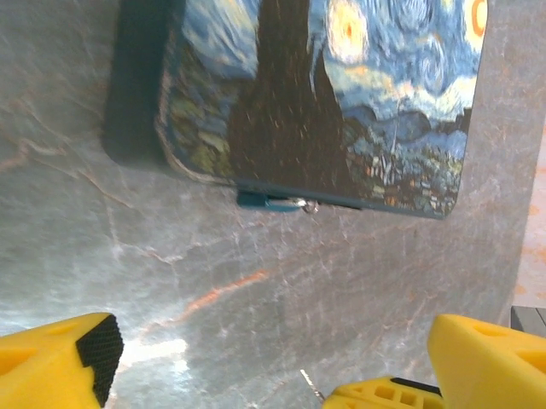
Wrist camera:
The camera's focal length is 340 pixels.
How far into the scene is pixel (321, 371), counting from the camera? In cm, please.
around 25.0 cm
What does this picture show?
A box decorated with a swirling night-sky painting sits on a grey, veined surface, with yellow gripper parts at the bottom of the view.
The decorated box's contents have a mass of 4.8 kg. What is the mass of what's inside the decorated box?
The contents have a mass of 4.8 kg.
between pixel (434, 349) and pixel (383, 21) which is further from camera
pixel (383, 21)
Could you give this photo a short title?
Painted tin on a marbled surface
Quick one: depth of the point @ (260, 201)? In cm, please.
around 16.9 cm
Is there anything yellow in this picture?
Yes, there are yellow gripper parts along the bottom edge.
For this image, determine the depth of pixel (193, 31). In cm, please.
around 8.3 cm
